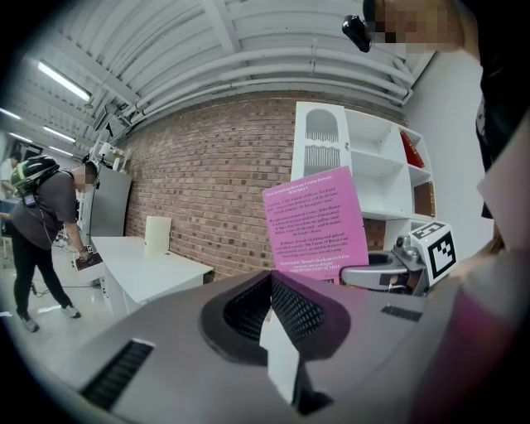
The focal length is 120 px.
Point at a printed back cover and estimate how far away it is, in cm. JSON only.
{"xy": [314, 224], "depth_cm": 20.2}
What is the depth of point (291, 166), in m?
0.912
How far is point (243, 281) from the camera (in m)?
0.089
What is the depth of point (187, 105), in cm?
121.5
